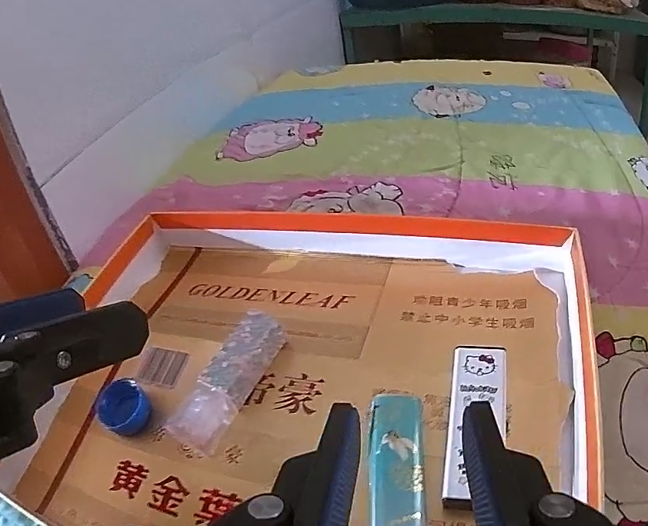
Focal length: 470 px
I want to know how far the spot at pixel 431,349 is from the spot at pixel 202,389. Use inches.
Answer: 4.7 inches
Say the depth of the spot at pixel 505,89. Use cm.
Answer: 52.7 centimetres
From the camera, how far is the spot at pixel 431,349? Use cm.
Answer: 23.7 centimetres
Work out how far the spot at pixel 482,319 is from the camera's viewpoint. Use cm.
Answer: 24.6 centimetres
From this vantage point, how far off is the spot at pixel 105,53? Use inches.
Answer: 15.8 inches
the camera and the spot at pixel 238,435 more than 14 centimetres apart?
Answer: yes
